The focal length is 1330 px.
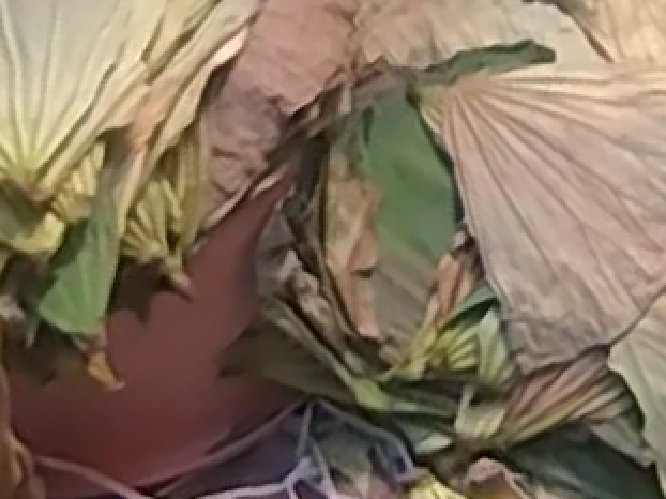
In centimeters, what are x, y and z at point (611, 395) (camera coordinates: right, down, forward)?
(17.8, 9.2, 85.0)

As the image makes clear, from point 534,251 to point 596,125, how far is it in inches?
4.63

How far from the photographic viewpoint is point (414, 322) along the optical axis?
880 millimetres

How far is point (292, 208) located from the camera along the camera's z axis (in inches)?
32.28

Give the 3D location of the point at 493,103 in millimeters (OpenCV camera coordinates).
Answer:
(116, -105, 948)

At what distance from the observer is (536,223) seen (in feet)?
2.929

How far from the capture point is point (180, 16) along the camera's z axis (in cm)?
78.8

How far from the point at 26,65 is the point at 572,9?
454 millimetres

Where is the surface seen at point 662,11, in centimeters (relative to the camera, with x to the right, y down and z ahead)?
(25.9, -18.6, 101.9)

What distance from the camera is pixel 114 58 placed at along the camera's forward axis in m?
0.737

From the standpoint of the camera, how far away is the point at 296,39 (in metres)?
0.832

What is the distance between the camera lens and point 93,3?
0.763 m

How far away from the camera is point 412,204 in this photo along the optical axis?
911 mm

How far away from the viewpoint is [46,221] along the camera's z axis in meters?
0.697
